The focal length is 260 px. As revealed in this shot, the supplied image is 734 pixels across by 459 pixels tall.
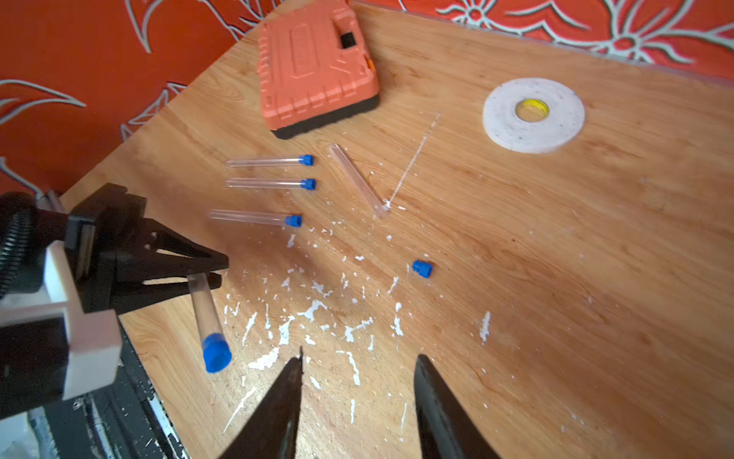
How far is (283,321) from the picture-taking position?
313 millimetres

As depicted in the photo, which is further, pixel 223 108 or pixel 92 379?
pixel 223 108

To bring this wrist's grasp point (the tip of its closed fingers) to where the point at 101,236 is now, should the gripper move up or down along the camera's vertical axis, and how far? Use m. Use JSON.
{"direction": "up", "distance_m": 0.042}

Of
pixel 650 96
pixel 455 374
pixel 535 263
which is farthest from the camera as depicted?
pixel 650 96

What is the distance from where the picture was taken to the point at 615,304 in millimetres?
253

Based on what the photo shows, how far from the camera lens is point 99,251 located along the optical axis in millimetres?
176

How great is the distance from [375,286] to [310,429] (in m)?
0.151

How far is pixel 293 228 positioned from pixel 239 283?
0.326ft

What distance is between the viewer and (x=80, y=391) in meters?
0.138

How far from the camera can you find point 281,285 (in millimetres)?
333

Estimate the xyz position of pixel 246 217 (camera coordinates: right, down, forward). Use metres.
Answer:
(-0.172, -0.008, 0.392)

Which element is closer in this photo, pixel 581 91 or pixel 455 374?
pixel 455 374

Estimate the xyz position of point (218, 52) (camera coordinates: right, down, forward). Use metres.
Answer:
(-0.352, -0.399, 0.643)

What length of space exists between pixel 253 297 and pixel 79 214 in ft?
0.623

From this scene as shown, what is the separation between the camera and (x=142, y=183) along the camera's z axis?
0.475m

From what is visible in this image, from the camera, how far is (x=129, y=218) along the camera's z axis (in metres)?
0.209

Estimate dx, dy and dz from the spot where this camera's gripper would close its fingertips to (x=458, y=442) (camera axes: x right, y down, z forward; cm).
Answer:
(2.3, -0.2, -3.5)

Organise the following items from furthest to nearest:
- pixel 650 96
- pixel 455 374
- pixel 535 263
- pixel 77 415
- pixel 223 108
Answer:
pixel 223 108 → pixel 650 96 → pixel 77 415 → pixel 535 263 → pixel 455 374

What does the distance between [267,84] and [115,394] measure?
45.2 centimetres

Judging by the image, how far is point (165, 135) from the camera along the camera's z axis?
524 millimetres

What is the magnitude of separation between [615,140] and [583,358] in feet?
0.850

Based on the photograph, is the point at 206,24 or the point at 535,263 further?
the point at 206,24

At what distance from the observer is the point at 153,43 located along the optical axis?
1.775 ft

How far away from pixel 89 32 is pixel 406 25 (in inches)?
23.37

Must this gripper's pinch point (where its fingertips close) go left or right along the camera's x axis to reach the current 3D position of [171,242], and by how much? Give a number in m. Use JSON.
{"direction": "left", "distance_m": 0.167}

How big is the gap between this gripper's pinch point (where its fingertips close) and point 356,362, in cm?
20.3

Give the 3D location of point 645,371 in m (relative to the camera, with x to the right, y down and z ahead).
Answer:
(0.254, 0.123, 0.228)
